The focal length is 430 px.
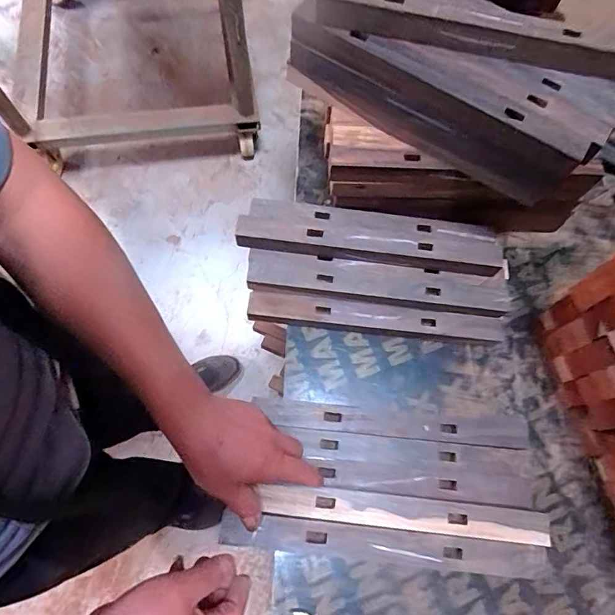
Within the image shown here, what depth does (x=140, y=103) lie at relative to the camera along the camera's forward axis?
1523mm

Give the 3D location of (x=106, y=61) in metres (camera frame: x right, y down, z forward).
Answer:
(-0.756, -0.925, 1.595)

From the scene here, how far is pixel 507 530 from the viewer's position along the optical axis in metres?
0.448

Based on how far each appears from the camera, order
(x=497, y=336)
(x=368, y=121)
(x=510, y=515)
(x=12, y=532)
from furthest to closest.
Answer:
(x=497, y=336) → (x=368, y=121) → (x=510, y=515) → (x=12, y=532)

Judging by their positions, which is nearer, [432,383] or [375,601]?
[375,601]

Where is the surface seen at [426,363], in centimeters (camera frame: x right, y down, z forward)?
(15.6, 7.2, 56.5)

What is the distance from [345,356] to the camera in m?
0.565

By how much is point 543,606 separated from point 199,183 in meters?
1.396

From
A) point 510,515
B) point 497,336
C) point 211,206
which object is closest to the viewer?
point 510,515

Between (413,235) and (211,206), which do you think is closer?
(413,235)

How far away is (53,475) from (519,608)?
487 millimetres

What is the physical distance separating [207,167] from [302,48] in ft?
3.569

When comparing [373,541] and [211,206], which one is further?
[211,206]

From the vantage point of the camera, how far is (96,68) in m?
1.569

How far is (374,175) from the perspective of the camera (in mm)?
496

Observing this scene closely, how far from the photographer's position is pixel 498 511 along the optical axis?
1.503 feet

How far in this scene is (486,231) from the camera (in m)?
0.561

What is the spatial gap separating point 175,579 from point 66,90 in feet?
5.798

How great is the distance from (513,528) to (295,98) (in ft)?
4.955

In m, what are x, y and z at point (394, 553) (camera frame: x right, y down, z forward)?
(0.086, 0.243, 0.437)

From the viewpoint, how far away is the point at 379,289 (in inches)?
20.66

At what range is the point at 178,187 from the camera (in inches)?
57.76

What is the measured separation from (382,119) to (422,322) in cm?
25.2
